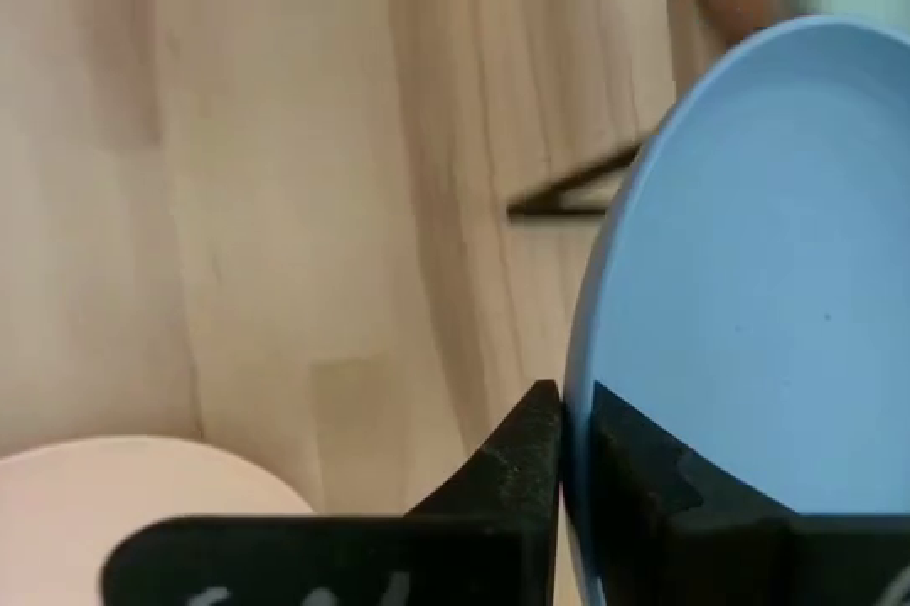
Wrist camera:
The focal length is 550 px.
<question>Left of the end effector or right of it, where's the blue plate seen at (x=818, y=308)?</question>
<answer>right</answer>
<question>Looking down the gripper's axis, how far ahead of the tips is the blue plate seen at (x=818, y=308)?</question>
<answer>~4.8 cm</answer>
